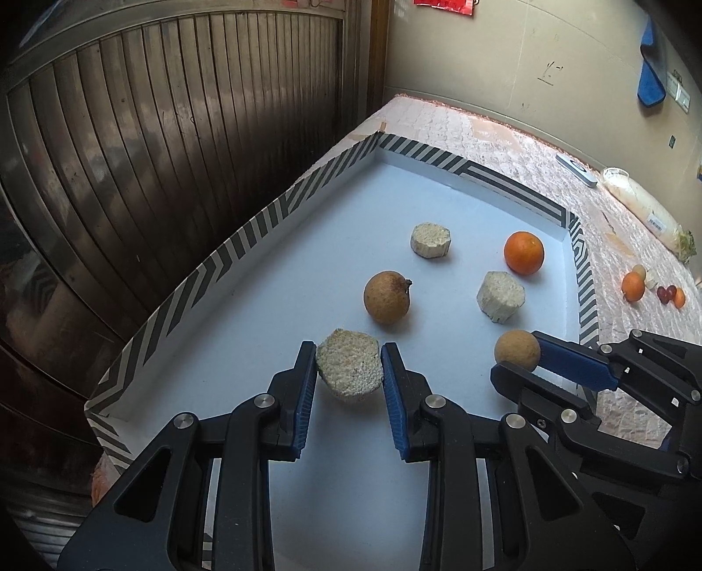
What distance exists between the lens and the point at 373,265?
180mm

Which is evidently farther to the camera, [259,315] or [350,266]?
[350,266]

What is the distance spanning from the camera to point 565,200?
269 millimetres

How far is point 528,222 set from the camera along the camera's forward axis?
0.727ft

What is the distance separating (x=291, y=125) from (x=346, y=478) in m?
0.473

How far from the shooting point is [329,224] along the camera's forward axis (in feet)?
0.664

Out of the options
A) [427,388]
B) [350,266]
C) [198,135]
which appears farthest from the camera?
[198,135]

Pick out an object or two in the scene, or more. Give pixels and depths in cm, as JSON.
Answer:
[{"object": "crumbly pale chunk", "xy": [349, 371], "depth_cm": 10.5}]

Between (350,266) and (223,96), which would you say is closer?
(350,266)

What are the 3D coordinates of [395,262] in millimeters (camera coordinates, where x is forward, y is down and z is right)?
(182, -17, 32)

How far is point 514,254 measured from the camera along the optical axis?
0.555 feet

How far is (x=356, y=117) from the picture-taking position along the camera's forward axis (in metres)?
0.648

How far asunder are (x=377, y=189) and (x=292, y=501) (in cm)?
23.9

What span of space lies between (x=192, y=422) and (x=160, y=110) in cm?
25.7

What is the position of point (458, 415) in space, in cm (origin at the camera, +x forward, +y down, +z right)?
(7.0, 3.9, 3.3)

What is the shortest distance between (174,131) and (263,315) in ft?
0.684

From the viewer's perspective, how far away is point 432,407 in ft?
0.245

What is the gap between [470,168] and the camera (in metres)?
0.222
